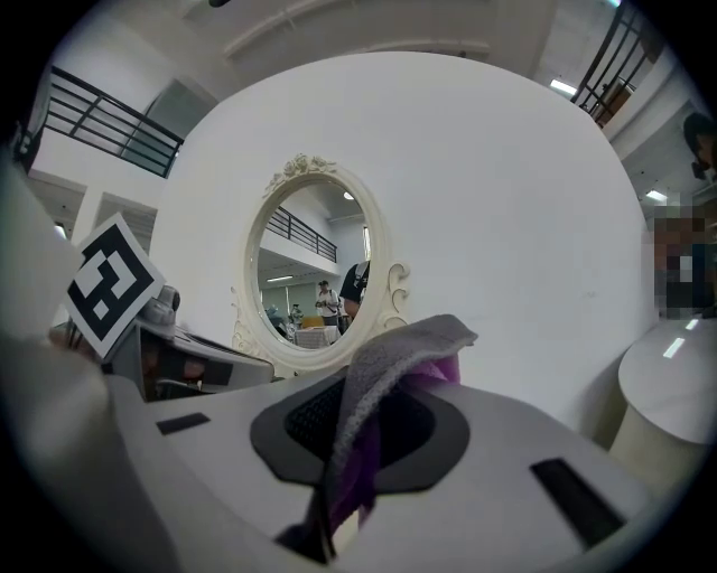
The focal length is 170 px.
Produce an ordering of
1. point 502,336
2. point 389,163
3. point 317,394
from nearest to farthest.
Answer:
point 317,394, point 502,336, point 389,163

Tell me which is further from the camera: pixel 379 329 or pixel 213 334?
pixel 213 334

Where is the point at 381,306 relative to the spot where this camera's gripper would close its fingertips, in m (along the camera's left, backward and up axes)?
(-0.054, -0.303, 0.006)

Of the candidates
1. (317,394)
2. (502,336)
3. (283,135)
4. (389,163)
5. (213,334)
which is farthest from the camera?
(213,334)

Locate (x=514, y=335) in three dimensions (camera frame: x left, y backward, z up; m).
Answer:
(-0.406, -0.352, -0.129)

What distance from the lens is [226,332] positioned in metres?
0.604

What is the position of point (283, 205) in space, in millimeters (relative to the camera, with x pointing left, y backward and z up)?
(286, -556, 299)

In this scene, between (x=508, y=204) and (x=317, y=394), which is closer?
(x=317, y=394)

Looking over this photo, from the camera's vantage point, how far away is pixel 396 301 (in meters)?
0.402

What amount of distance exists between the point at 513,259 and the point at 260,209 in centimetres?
82.4

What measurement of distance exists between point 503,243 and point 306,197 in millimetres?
628

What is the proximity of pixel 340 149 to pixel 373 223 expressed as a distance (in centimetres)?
31.7

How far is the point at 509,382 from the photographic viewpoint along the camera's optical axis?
1.136 ft

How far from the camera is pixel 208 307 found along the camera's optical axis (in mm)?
645

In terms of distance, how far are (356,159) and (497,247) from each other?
48.7cm

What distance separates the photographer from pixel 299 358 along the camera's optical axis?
45.1cm

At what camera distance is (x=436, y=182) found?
41.0 centimetres

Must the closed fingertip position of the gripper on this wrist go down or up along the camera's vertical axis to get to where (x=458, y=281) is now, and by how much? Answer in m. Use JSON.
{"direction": "up", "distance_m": 0.066}

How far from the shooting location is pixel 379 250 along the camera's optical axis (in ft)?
1.358

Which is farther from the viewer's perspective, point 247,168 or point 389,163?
point 247,168

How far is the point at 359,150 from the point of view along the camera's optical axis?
1.505ft

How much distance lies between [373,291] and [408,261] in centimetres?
11.8

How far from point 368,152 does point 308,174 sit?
205 mm

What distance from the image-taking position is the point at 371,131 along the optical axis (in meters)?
0.453

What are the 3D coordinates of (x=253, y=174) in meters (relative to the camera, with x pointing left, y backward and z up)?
(0.472, -0.585, 0.492)

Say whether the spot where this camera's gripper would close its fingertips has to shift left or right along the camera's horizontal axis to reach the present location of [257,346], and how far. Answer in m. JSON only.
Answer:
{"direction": "left", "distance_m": 0.349}

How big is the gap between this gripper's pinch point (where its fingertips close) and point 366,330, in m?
0.307
